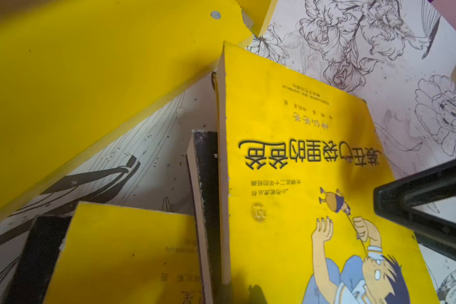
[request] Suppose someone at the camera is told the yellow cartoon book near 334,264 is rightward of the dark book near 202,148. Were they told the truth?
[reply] yes
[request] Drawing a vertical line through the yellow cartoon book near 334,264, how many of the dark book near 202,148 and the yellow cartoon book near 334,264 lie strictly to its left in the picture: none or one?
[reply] one
